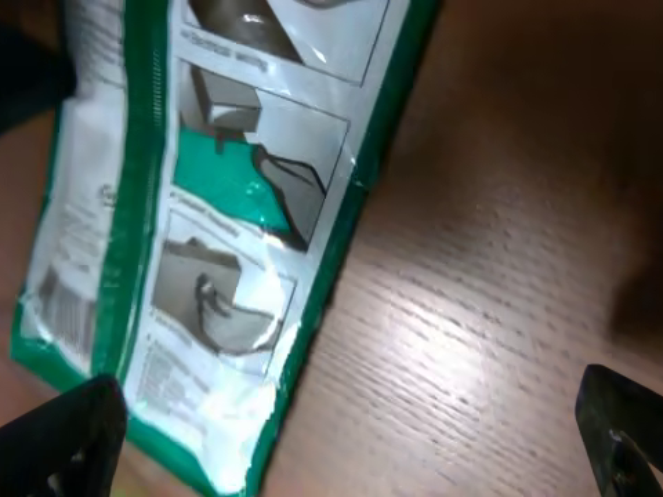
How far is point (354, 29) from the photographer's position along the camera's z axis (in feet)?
0.38

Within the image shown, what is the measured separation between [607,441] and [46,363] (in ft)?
0.82

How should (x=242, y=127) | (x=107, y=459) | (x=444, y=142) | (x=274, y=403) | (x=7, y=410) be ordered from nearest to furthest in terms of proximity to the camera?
1. (x=107, y=459)
2. (x=444, y=142)
3. (x=242, y=127)
4. (x=274, y=403)
5. (x=7, y=410)

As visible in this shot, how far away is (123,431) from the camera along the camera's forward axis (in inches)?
3.94

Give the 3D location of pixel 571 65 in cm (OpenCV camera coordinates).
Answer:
(5.3, -4.0, 9.7)

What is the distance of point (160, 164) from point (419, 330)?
107 mm

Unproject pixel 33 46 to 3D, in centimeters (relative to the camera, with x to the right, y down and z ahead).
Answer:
(-10.5, -7.1, 15.8)

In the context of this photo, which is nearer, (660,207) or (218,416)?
(660,207)

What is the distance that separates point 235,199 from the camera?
149 millimetres

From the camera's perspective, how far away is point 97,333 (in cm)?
20.5

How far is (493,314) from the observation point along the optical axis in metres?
0.12

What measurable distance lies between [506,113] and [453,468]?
0.345 feet

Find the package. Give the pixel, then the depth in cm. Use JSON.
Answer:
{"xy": [224, 207], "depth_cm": 15.3}

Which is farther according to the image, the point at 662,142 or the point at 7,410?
the point at 7,410

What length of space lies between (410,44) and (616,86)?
48mm

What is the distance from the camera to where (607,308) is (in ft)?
0.34

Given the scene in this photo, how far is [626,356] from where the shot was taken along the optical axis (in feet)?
0.35

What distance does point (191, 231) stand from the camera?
0.535 ft
